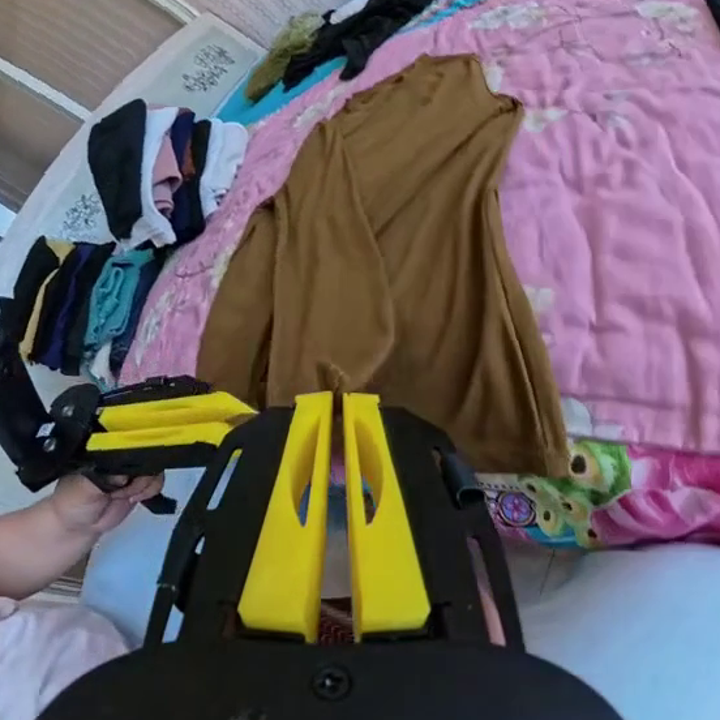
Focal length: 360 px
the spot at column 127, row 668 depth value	3.6cm
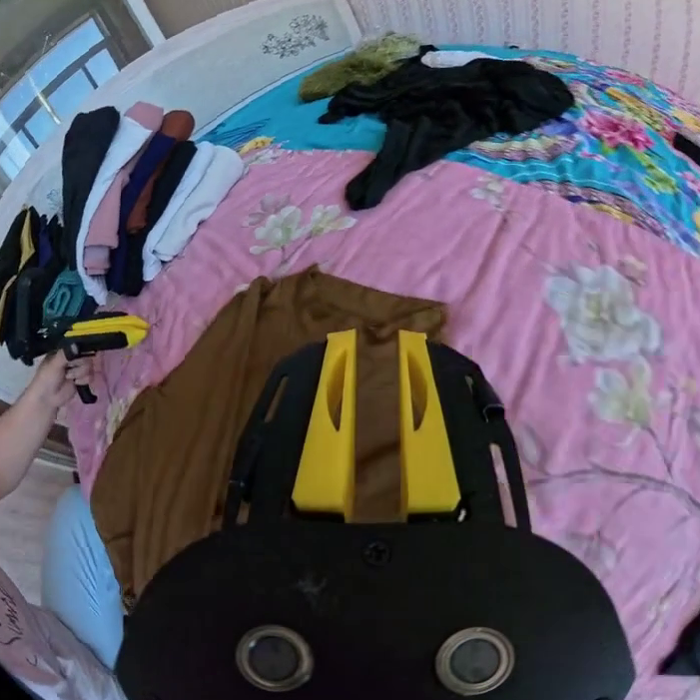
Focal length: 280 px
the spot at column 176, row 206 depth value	43.1cm
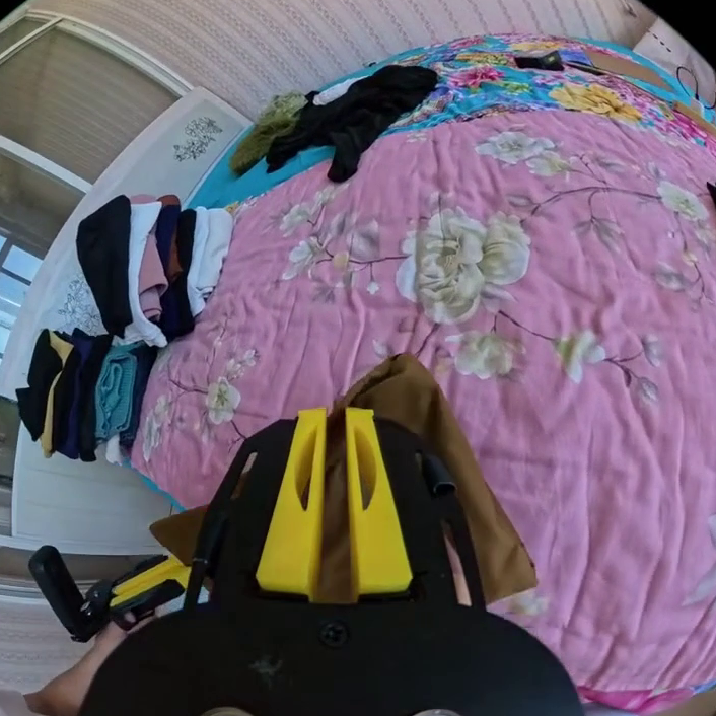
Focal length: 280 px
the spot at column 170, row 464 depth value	44.4cm
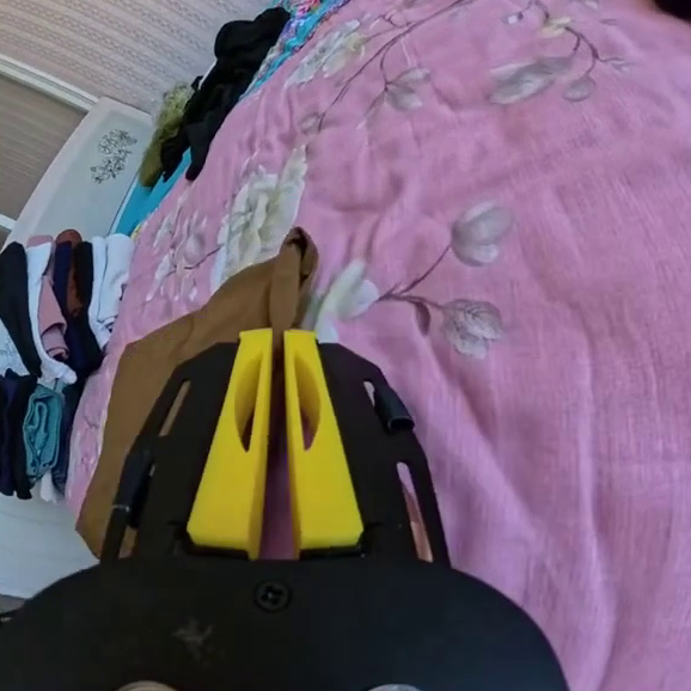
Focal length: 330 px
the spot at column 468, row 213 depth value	14.2cm
